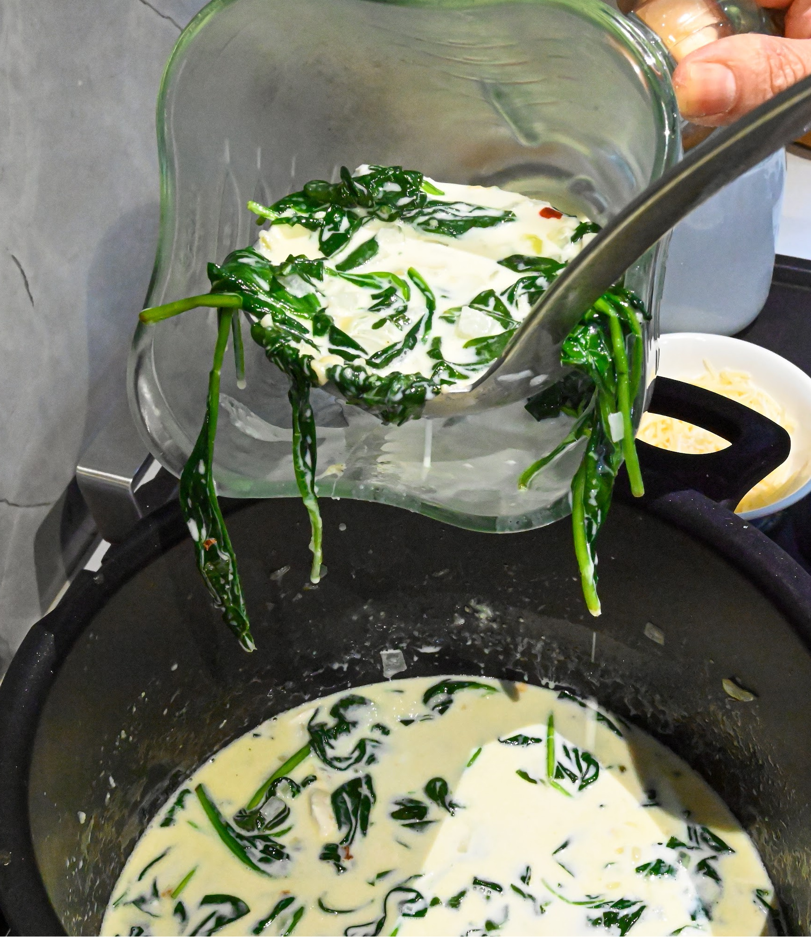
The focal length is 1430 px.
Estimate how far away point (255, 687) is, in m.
0.517
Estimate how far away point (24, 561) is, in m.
0.478
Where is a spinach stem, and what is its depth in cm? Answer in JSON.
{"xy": [307, 465], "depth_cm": 36.3}
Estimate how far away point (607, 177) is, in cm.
36.5
